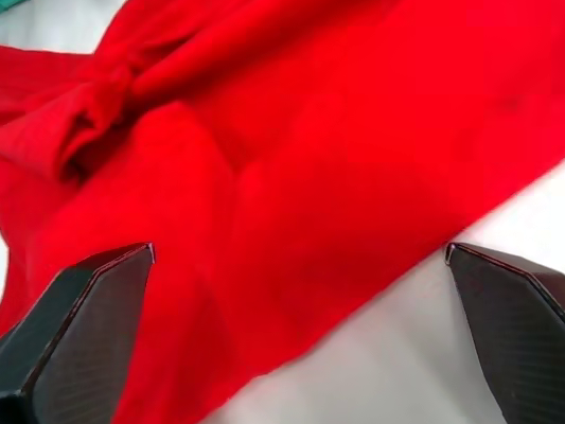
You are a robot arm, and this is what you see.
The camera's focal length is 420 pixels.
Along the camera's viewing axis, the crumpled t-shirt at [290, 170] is 109 mm out.
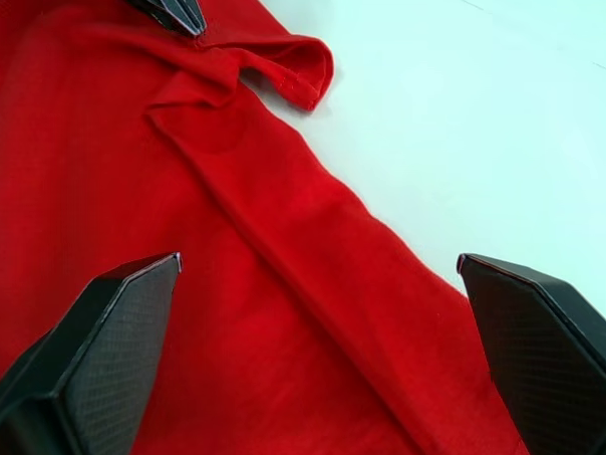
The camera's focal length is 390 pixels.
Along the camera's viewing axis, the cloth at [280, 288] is 148 mm out.
